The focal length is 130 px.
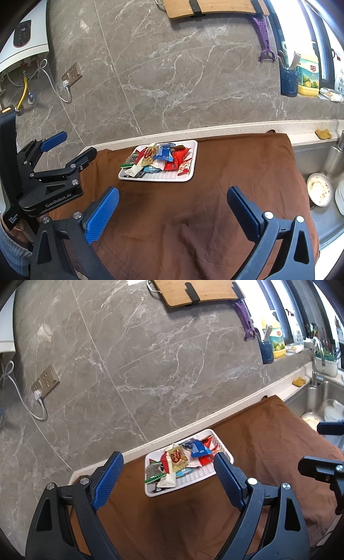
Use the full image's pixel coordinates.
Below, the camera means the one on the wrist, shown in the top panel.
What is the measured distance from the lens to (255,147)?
1.329 ft

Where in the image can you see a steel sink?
(318,164)

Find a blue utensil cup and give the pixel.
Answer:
(289,82)

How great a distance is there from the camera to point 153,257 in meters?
0.219

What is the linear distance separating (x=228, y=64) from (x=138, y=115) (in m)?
0.399

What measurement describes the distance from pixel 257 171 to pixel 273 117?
0.252 metres

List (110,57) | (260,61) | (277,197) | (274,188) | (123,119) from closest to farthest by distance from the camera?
1. (277,197)
2. (274,188)
3. (260,61)
4. (110,57)
5. (123,119)

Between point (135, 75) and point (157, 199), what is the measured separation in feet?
1.400

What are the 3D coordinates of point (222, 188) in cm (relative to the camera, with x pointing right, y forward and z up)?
(13.5, 32.6, -11.0)

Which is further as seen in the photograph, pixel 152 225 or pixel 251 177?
pixel 251 177

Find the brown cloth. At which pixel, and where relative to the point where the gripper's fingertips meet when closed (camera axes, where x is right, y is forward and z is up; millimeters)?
(193, 215), offset (50, 160, -130)

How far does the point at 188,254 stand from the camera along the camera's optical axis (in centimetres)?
21.2

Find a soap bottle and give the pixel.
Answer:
(308, 75)

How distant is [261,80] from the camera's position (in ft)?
1.099

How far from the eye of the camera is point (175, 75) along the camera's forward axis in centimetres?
40.0

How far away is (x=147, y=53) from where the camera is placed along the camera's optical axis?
362 millimetres

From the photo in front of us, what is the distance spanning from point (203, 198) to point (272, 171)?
0.739ft

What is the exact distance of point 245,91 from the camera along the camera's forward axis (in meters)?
0.379

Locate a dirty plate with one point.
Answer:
(319, 189)

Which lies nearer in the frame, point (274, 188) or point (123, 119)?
point (274, 188)

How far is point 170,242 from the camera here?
0.801ft

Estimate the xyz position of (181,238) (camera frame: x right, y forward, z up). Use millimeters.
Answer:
(20, 247, -206)

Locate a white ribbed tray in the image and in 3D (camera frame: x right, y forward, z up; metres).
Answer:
(189, 174), at (0.047, 0.365, -0.077)
